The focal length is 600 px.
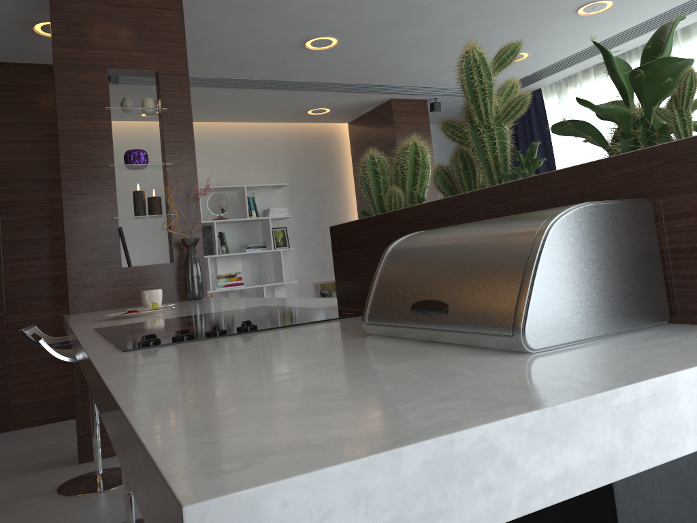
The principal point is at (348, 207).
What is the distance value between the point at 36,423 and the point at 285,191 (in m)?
3.59

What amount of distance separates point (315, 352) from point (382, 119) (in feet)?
19.4

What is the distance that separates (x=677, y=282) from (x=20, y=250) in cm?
439

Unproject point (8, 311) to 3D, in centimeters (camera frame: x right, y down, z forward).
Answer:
(-232, 71, 410)

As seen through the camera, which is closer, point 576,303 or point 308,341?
point 576,303

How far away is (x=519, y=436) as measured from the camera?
379 millimetres

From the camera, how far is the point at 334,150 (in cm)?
730

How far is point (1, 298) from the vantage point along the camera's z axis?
4.08 m

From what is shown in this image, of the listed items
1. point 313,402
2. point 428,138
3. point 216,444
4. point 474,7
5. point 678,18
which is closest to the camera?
point 216,444

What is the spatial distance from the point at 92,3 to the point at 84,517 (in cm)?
262

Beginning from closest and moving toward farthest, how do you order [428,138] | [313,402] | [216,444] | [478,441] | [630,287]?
[478,441], [216,444], [313,402], [630,287], [428,138]

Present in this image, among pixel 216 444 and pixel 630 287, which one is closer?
pixel 216 444

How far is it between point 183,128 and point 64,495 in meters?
1.96

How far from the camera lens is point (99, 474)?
108 inches

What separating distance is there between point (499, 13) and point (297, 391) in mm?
4315

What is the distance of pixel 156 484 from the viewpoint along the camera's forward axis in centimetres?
36

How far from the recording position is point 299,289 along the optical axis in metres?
6.87

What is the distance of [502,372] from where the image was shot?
1.69 feet

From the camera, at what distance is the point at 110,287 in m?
3.24

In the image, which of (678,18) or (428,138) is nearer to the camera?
(678,18)

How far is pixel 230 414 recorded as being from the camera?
18.5 inches

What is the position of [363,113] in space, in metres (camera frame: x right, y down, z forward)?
(0.18, -1.08, 6.88)

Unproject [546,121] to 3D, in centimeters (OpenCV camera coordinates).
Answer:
(217, -95, 661)
